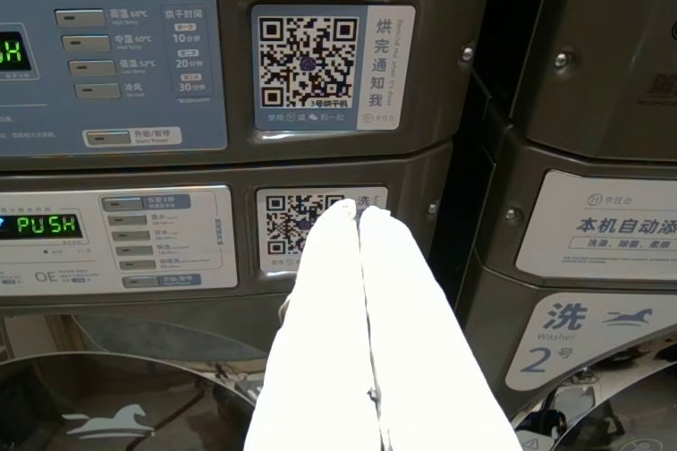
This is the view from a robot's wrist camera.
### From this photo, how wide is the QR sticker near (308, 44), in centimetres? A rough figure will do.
6

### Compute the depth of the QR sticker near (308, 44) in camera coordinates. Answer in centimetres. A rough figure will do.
36

